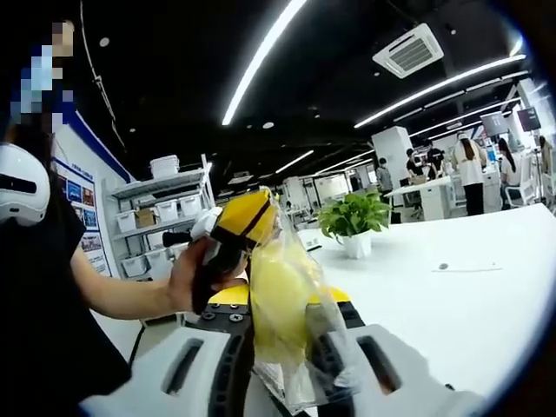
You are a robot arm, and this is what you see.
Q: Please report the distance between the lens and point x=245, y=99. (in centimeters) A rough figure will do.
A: It's 255 cm away.
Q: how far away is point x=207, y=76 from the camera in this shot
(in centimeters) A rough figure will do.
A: Close to 179 cm.
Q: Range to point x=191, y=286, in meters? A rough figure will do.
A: Depth: 0.20 m.
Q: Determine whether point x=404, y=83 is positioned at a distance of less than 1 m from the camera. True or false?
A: False
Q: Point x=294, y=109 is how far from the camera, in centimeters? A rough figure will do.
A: The depth is 316 cm.
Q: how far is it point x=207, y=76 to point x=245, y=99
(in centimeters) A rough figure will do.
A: Around 85 cm, point to point.
